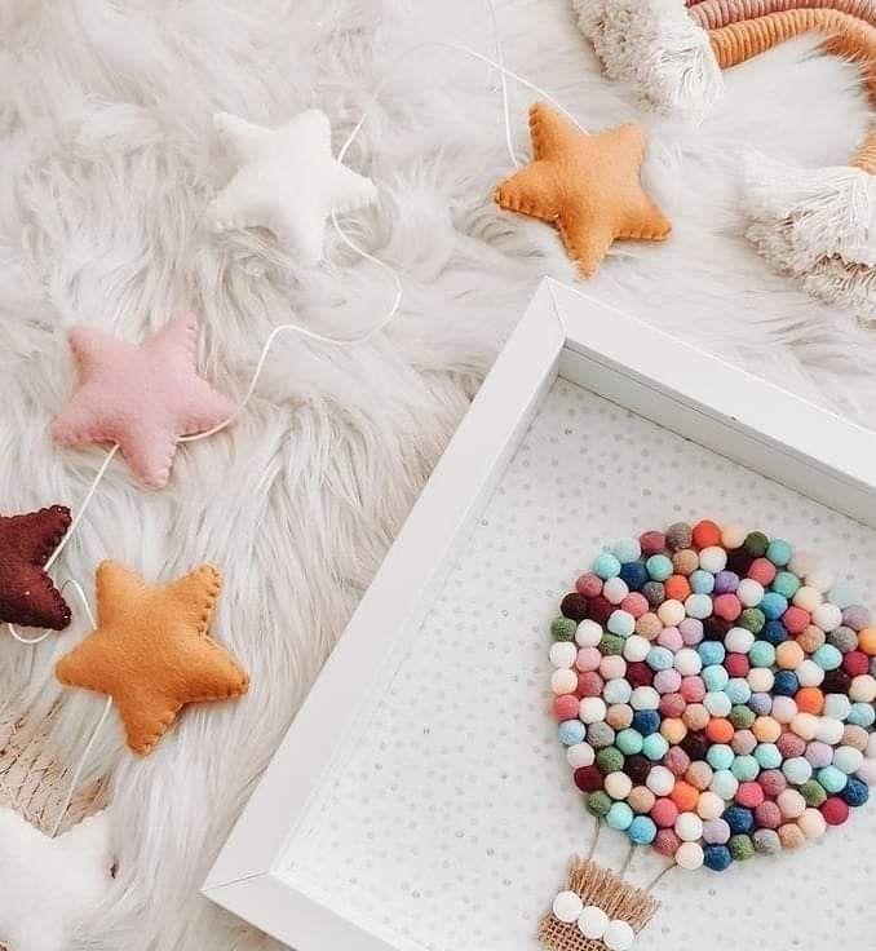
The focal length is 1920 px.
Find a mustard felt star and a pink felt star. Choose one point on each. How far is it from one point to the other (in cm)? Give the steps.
Mustard felt star: pixel (584, 188), depth ~ 80.8 cm
Pink felt star: pixel (140, 397), depth ~ 80.6 cm
Offset in the image plane ~ 20.7 cm
Depth offset = 80.8 - 80.6 = 0.2 cm
Distance = sqrt(offset in the image plane**2 + depth offset**2) = sqrt(20.7**2 + 0.2**2) = 20.7 cm
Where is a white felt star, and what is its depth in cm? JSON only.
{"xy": [287, 181], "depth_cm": 81.2}
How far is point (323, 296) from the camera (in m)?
0.823
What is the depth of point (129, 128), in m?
0.841
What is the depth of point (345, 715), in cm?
75.1
